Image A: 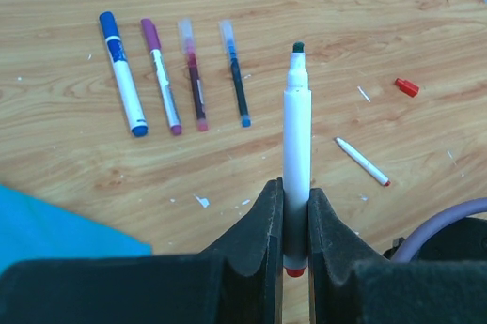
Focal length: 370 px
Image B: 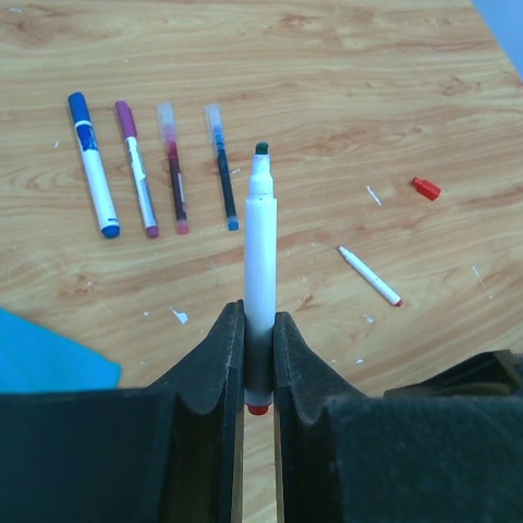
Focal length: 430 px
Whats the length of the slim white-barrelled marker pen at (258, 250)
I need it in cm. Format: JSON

{"value_cm": 7.9}

